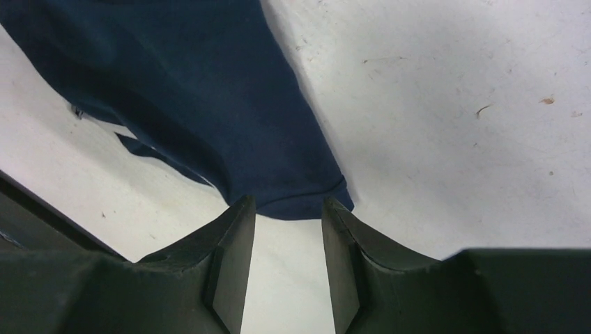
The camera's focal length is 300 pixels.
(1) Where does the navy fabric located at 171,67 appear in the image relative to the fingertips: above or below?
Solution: above
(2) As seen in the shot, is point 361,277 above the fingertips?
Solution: no
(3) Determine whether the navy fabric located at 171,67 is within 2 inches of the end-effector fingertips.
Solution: no
